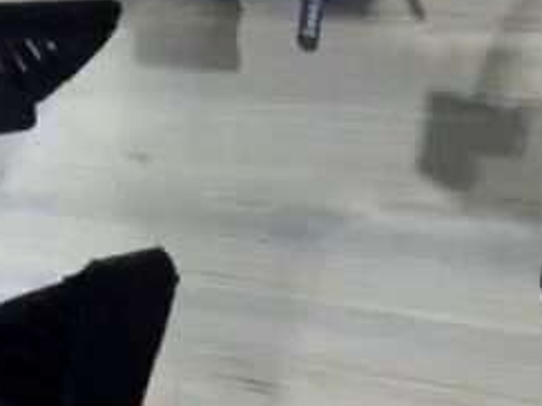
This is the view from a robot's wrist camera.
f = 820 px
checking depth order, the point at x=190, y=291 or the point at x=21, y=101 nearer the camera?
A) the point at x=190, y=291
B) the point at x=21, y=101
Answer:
B) the point at x=21, y=101
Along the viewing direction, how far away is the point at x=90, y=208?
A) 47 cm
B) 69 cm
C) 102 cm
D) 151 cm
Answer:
A) 47 cm
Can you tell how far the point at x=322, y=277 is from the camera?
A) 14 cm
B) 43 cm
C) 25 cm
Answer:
B) 43 cm
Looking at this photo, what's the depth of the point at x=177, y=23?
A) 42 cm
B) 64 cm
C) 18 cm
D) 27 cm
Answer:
A) 42 cm
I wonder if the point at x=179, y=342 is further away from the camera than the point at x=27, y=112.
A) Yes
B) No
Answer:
A) Yes
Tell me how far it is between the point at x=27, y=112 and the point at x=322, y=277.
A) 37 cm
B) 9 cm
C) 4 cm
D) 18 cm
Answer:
D) 18 cm
